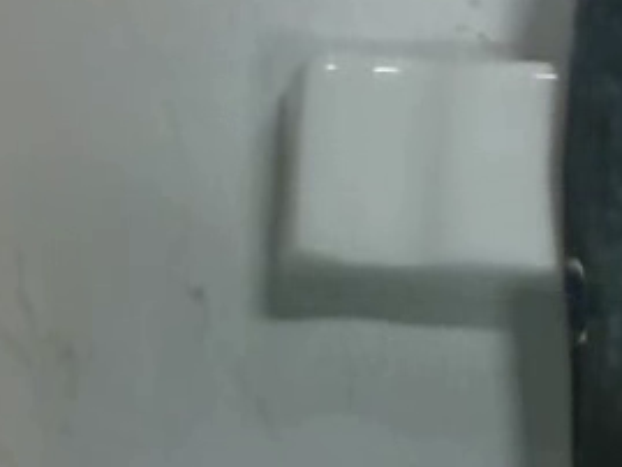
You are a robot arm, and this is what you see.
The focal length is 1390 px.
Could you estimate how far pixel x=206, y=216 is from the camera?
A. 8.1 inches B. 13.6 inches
A
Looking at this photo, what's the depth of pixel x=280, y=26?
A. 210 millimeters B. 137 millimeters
A
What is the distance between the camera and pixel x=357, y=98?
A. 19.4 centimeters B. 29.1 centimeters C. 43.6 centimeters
A
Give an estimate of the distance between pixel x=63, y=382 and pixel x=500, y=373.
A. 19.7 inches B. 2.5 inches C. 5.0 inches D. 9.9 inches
B
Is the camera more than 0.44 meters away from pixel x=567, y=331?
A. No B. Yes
A
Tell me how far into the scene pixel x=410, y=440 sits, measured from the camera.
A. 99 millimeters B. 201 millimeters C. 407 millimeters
B
